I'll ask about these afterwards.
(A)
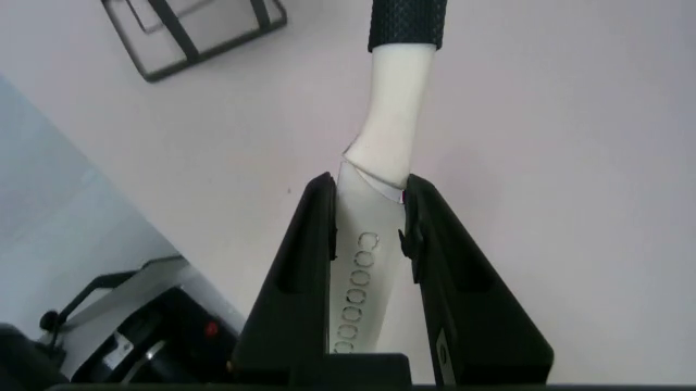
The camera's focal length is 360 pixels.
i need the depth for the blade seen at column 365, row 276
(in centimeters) 12.6 centimeters
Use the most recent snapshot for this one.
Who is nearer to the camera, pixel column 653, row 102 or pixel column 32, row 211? pixel column 653, row 102
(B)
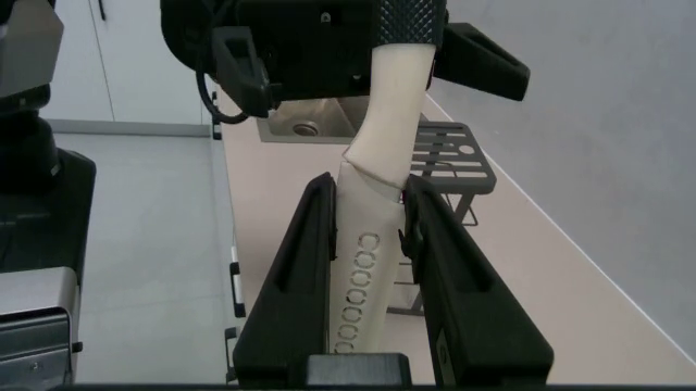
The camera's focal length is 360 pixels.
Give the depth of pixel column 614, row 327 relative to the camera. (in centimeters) 49.0 centimeters
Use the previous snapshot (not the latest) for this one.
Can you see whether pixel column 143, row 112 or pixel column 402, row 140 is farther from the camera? pixel column 143, row 112
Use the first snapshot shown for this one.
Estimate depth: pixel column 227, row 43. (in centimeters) 33.8 centimeters
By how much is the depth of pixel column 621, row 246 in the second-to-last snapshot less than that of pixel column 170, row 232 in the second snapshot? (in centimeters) 108.1 centimeters
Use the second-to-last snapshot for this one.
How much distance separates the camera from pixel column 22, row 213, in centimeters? 109.7 centimeters
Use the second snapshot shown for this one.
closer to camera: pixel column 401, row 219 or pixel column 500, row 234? pixel column 401, row 219
